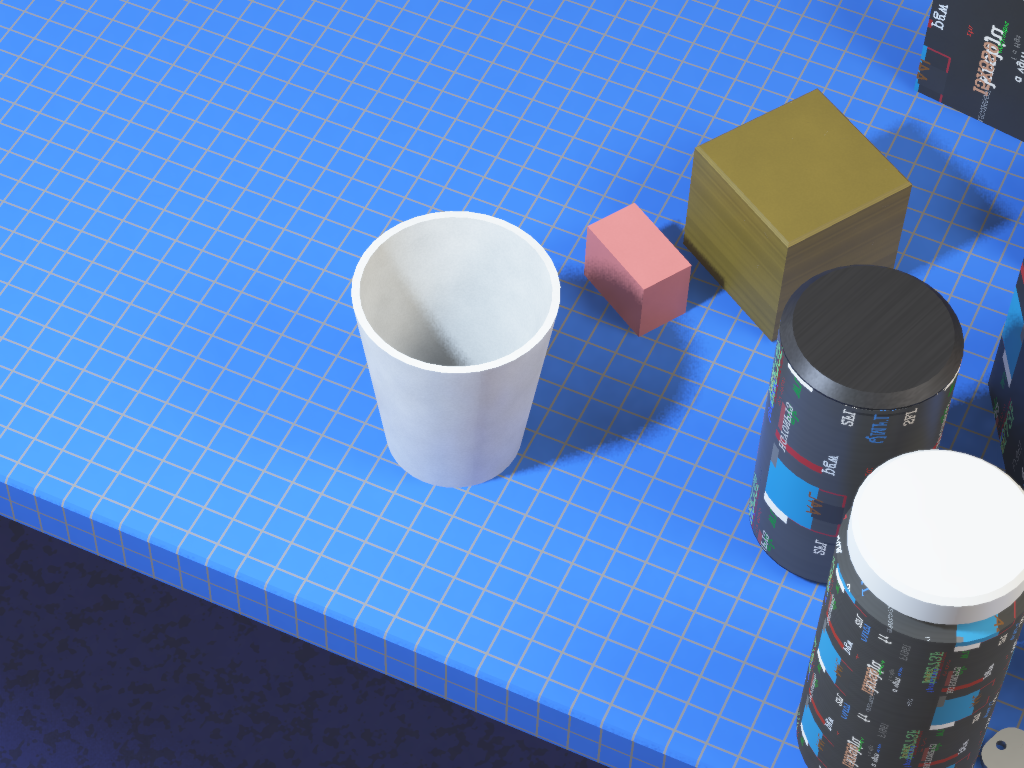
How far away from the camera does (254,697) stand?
1896mm

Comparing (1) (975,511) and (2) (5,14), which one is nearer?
(1) (975,511)

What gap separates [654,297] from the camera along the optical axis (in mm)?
1059

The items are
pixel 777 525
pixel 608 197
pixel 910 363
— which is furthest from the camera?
pixel 608 197

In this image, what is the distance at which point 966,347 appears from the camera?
1076 millimetres

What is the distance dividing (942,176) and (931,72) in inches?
1.97

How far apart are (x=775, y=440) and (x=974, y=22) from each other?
0.257m

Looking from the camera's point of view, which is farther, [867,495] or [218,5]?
[218,5]

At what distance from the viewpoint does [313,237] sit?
3.618 ft

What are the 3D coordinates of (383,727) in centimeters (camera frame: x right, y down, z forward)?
(-9.4, 25.0, 188.4)

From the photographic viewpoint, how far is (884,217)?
41.45 inches

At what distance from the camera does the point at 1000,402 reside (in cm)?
104.2

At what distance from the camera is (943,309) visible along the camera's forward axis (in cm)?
93.0

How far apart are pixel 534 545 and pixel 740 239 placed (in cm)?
15.5

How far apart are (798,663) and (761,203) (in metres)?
0.187

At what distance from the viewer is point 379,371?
973 millimetres

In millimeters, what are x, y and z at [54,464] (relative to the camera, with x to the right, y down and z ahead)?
(-182, 32, 1028)
